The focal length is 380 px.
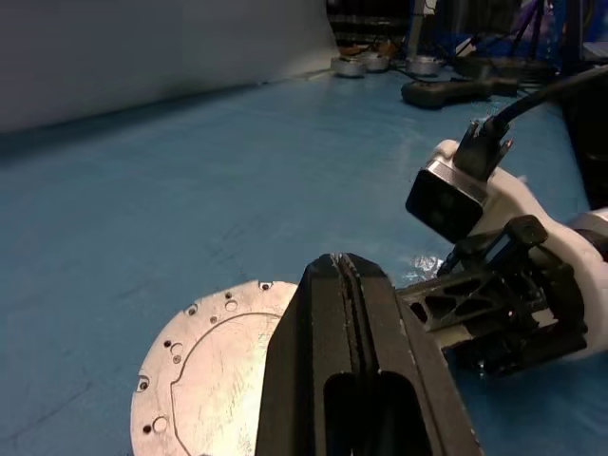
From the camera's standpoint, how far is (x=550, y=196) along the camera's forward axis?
15.08 inches

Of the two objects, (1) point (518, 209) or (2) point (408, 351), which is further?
(1) point (518, 209)

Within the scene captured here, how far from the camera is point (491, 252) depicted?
0.155m

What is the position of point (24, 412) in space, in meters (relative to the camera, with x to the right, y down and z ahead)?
(-0.129, 0.084, 0.169)

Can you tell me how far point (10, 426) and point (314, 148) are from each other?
0.392m

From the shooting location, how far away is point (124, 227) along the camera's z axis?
1.001 feet

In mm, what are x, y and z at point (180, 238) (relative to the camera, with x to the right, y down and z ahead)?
(-98, 6, 293)

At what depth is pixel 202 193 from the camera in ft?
1.185

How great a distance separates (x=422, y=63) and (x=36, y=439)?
0.957 metres

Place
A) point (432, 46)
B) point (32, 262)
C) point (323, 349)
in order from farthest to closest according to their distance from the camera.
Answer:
point (432, 46)
point (32, 262)
point (323, 349)

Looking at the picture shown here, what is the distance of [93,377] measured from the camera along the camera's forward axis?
0.610ft

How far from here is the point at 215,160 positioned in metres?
0.431

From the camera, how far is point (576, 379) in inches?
7.60

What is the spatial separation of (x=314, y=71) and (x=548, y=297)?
2.904ft

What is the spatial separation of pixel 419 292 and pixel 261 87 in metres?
0.718

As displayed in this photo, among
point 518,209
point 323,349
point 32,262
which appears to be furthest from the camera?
point 32,262

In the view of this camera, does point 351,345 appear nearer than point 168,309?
Yes

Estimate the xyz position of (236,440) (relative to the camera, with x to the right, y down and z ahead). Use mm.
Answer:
(-25, 77, 135)

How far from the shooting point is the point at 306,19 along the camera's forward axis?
867 mm

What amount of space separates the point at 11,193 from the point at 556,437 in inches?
17.78

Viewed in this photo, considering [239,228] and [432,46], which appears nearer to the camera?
[239,228]

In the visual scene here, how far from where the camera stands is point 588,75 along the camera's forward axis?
141mm

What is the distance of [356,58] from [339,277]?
3.062 feet
